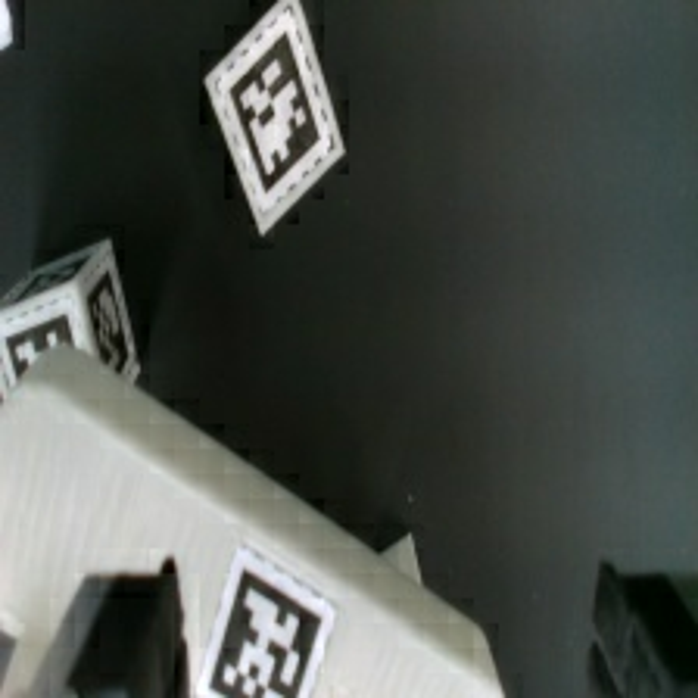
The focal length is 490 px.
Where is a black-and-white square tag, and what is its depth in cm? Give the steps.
Pixel: (269, 634)
Opposite edges: (215, 620), (323, 652)
Apparent span = √((323 − 215)² + (652 − 620)²) = 113 px
Physical span ≈ 2.5 cm
Depth = focal length × physical span / apparent span = 490 × 2.5 / 113 = 10.8 cm
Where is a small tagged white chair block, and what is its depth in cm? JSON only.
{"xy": [98, 475], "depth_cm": 10.1}
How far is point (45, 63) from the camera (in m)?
0.166
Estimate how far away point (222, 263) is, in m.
0.185
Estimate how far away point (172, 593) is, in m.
0.079
